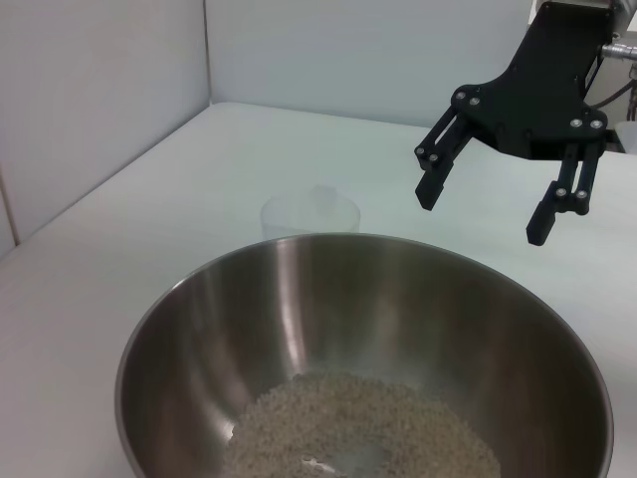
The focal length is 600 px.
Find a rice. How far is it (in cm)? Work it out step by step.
Position in the image: (321, 425)
Endpoints: (236, 425), (467, 425)
Apparent span = 467 - 236 = 231 px
Actual span ≈ 13.4 cm
Distance from the camera = focal length × actual span / apparent span = 600 × 13.4 / 231 = 34.8 cm
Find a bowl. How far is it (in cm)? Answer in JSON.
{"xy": [388, 309], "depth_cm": 38.9}
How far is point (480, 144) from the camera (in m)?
0.732
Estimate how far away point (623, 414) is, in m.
0.379
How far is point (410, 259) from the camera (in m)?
0.381
